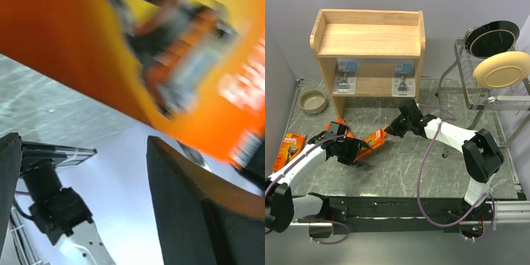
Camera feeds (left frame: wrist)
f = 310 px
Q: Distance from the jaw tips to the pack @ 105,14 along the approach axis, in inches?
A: 0.9in
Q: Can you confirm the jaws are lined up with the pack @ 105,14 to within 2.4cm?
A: No
